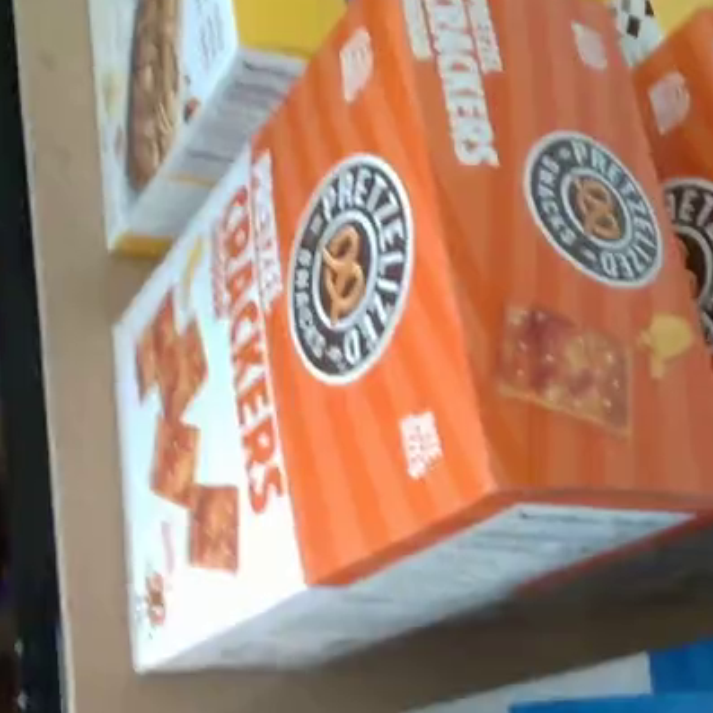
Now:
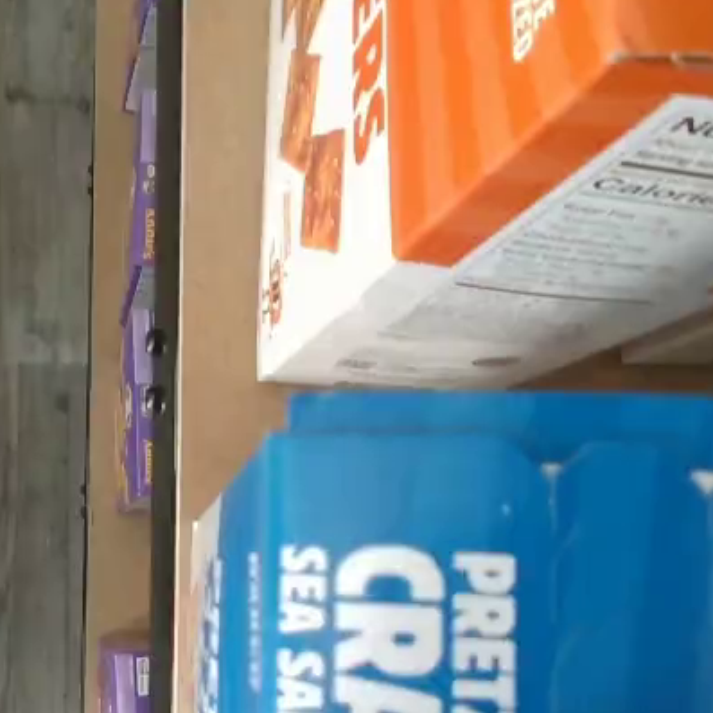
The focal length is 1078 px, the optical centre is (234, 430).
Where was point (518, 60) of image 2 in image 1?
[413, 475]
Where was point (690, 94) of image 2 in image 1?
[526, 502]
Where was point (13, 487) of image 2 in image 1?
out of view
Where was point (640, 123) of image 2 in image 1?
[495, 515]
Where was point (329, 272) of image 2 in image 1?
[226, 588]
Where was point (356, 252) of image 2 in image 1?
[258, 576]
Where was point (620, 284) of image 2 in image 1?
[449, 592]
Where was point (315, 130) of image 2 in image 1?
[198, 479]
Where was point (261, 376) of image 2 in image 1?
[139, 668]
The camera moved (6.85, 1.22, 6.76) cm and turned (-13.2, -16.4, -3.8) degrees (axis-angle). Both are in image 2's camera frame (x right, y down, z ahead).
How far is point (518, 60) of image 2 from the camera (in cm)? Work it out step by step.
In image 1: (413, 475)
Lens distortion: small
Without the rotation = (413, 475) rotated by (13.2, 16.4, 3.8) degrees = (768, 239)
Parallax in x = 768 - 518 = 250 px
Pixels from centre = 768 - 234 = 534 px
Depth = (focal length · move right - pixels from centre · move ahead) / parallax = (1078 · 6.85 - 534 · 6.76) / 250 = (7384.3 - 3609.84) / 250 = 3774.46 / 250 = 15.1 cm
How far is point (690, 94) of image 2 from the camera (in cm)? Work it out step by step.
In image 1: (526, 502)
Lens distortion: small
Without the rotation = (526, 502) rotated by (13.2, 16.4, 3.8) degrees = (904, 277)
Parallax in x = 904 - 690 = 214 px
Pixels from centre = 904 - 234 = 670 px
Depth = (focal length · move right - pixels from centre · move ahead) / parallax = (1078 · 6.85 - 670 · 6.76) / 214 = (7384.3 - 4529.2) / 214 = 2855.1 / 214 = 13.3 cm
